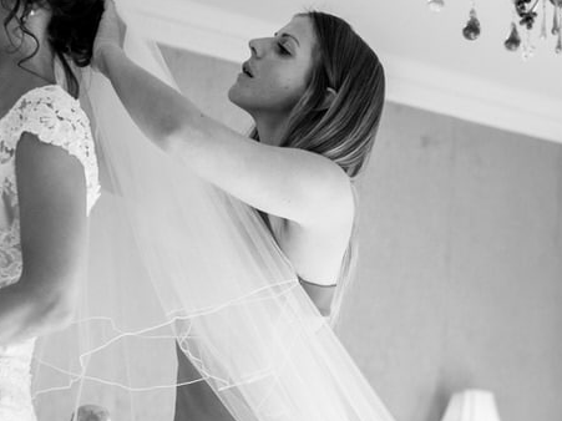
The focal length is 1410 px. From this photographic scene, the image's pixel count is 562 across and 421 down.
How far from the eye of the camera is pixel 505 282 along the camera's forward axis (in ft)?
21.0

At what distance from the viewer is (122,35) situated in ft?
6.71

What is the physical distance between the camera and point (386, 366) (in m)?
6.00

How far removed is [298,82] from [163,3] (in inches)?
152

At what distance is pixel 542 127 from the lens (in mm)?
6596

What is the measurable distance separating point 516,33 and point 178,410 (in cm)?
196

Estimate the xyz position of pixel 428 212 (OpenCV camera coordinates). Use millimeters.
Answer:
(656, 7, 6268)

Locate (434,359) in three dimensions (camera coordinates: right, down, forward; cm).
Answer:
(67, 65, 612)

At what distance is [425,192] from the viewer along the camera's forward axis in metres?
6.27

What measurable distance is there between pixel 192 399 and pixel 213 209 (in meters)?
0.27

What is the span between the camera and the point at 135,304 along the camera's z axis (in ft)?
6.48

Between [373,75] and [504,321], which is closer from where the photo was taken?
[373,75]

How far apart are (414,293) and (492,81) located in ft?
3.40

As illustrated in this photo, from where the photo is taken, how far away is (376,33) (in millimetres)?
5908

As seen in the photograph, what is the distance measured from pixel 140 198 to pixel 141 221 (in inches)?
1.4

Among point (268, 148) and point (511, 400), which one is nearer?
point (268, 148)

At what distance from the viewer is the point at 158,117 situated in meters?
1.79

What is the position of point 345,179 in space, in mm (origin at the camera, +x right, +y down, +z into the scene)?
(88, -41, 1911)

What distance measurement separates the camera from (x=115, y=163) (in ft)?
6.62

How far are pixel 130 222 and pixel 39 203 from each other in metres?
0.24
